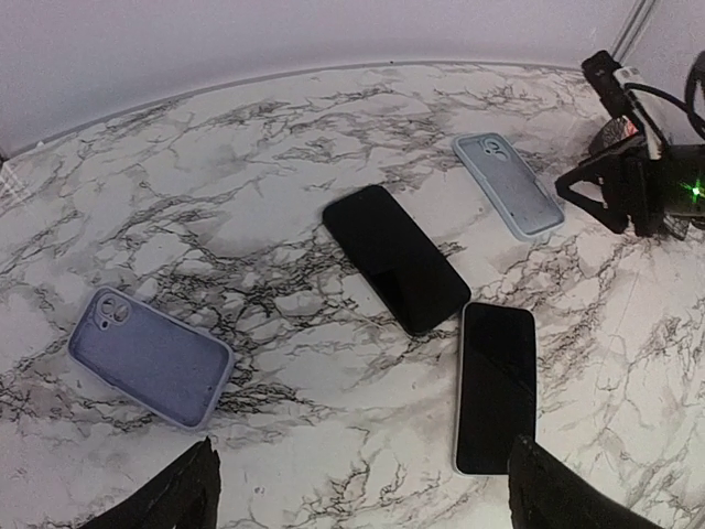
left/right shift for the lavender case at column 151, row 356:
17.2 cm to the left
measured depth of the lavender case:
26.7 cm
